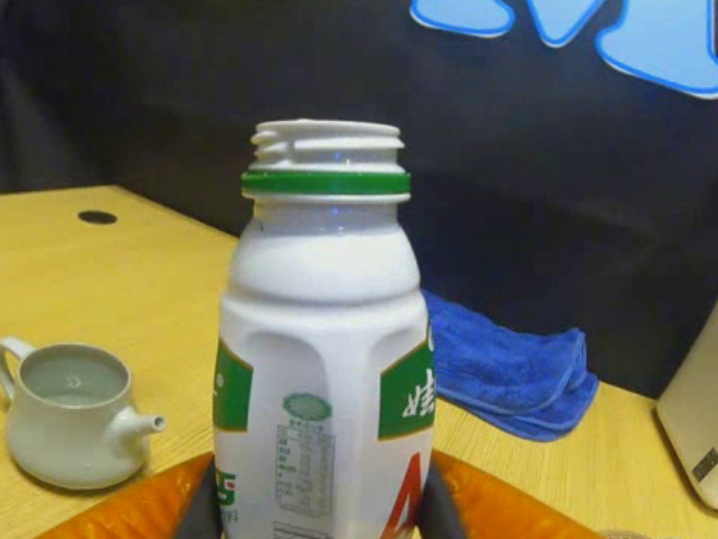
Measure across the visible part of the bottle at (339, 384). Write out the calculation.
Physical size ≈ 4.8 cm
Edges: (215, 384), (434, 384)
Size in pixels = 434 - 215 = 219 px
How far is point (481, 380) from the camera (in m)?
0.398
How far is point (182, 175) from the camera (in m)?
0.678
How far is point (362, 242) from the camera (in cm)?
9.6
